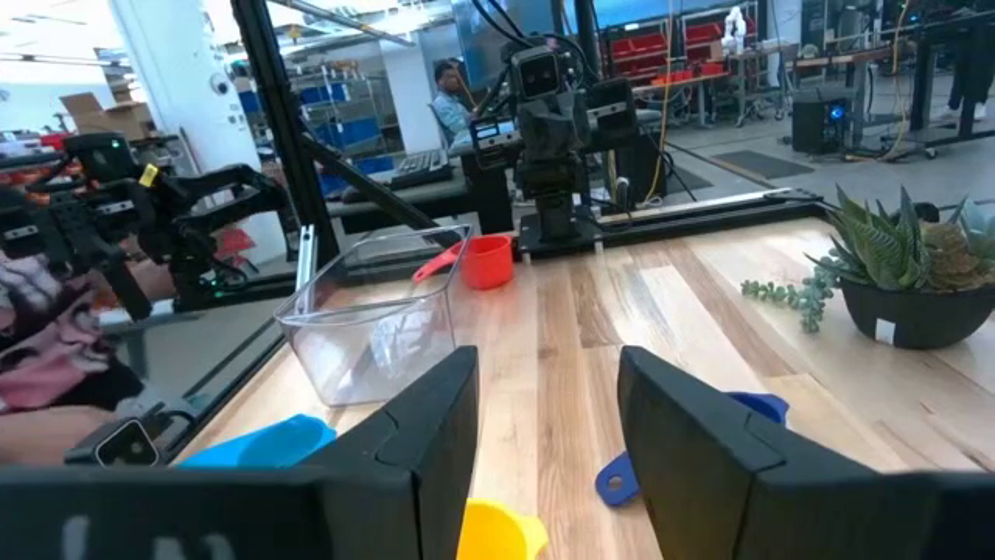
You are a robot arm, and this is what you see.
What distance lies between the yellow cup and the tips of the gripper? Reply in plain English. approx 18.2 cm
